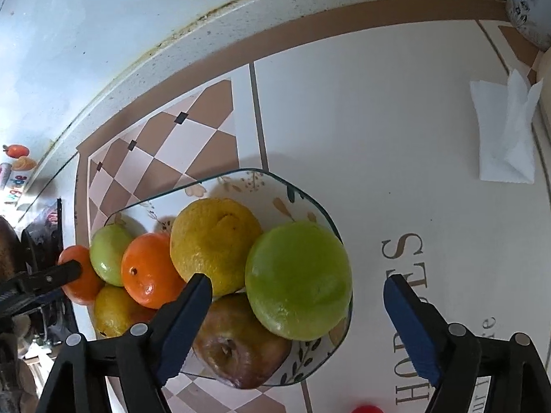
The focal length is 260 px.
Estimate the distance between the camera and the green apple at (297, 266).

Approx. 11.1 cm

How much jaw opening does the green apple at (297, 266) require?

Approx. 5.2 cm

